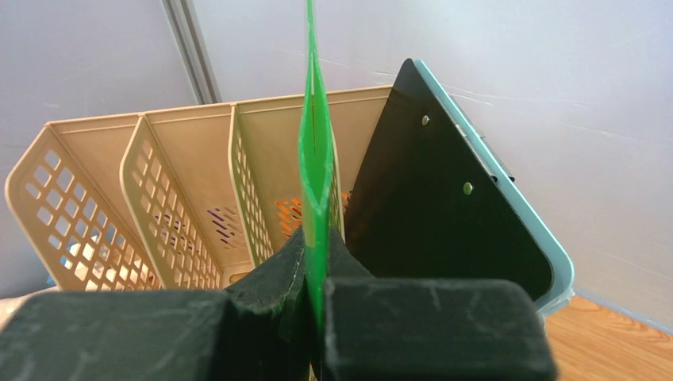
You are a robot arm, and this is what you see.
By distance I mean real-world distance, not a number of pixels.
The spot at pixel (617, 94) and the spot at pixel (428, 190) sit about 20.9 cm from each other.
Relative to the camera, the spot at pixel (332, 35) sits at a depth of 41.2 cm.
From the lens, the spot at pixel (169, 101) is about 57.3 cm away.
